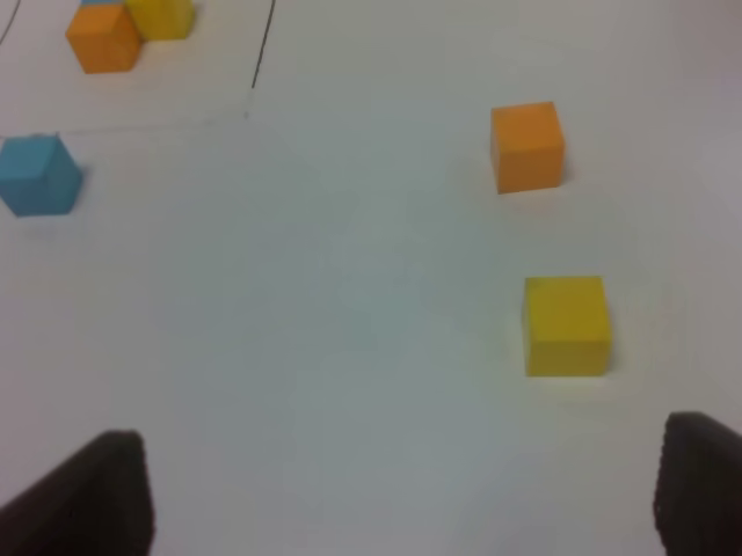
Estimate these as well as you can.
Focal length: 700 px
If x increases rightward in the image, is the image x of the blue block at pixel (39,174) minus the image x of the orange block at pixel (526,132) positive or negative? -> negative
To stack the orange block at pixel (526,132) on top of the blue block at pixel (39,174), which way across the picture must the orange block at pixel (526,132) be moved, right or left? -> left
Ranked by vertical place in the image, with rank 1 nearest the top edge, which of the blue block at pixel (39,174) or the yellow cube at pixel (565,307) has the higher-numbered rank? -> the yellow cube
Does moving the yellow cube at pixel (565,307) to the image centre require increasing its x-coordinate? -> no
